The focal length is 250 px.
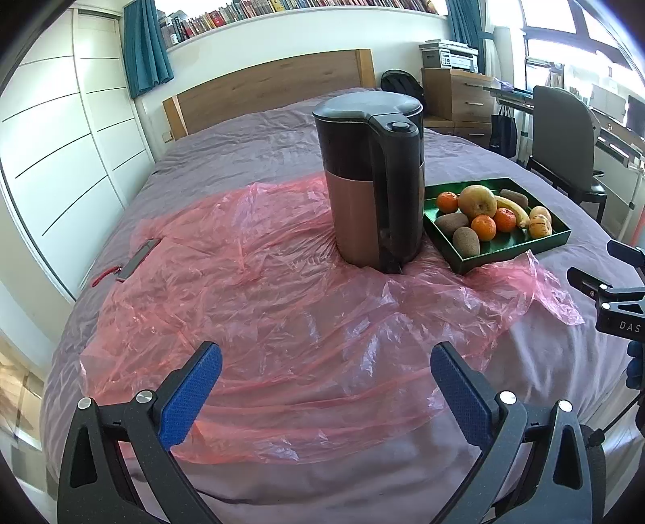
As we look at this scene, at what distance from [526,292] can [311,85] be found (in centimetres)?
179.7

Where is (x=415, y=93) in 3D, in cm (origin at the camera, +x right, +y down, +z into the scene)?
(67.5, -131.2, 138.0)

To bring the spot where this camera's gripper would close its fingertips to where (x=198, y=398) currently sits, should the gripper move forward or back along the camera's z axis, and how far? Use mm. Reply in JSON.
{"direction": "back", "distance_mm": 49}

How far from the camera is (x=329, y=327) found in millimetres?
284

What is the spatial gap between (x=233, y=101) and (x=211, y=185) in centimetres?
115.6

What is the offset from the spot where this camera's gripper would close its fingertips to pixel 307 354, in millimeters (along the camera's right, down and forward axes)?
(-17, 57, 135)

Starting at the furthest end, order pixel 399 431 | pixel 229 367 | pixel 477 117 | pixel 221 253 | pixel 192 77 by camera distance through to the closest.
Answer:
pixel 477 117
pixel 192 77
pixel 221 253
pixel 229 367
pixel 399 431

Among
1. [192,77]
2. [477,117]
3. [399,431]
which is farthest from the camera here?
[477,117]

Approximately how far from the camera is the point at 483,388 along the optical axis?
0.065m

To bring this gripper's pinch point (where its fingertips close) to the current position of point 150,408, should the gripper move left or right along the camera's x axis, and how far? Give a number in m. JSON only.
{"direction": "left", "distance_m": 0.056}

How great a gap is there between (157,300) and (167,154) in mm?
1317

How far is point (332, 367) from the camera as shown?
0.248m

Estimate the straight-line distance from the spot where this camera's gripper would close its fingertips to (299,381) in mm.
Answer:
141

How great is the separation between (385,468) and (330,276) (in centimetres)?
25.6

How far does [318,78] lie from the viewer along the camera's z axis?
135.4 cm

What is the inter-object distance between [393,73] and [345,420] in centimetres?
208.4

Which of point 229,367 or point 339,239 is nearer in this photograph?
point 229,367

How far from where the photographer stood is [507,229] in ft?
1.116

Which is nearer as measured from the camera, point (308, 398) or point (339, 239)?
point (308, 398)

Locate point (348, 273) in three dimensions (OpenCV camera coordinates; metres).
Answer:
(0.035, 0.002, 0.349)

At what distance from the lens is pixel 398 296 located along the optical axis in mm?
299

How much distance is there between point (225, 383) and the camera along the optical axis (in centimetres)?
25.1

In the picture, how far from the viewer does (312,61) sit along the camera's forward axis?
4.151 feet

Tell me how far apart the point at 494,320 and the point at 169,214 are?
0.788 m

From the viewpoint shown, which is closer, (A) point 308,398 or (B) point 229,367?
(A) point 308,398

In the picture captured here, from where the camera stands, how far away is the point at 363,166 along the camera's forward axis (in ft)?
0.801

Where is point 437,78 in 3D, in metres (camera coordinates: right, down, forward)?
(0.852, -1.443, 1.281)
